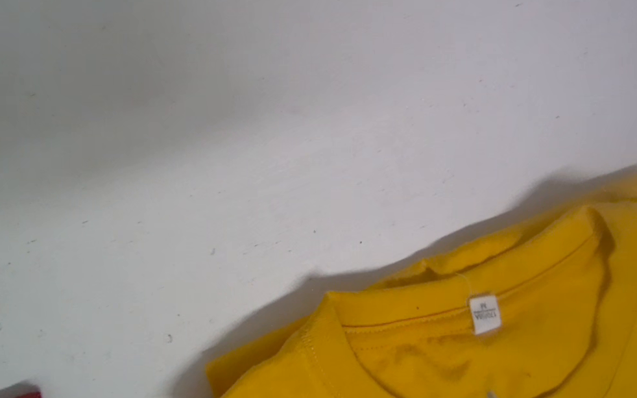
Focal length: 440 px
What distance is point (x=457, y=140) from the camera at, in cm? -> 23.6 cm
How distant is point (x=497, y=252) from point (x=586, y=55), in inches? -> 4.4 in
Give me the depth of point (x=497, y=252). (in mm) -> 235 mm
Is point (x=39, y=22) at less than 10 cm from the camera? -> no
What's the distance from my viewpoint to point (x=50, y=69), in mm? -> 193 mm
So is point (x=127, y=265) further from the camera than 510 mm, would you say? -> no
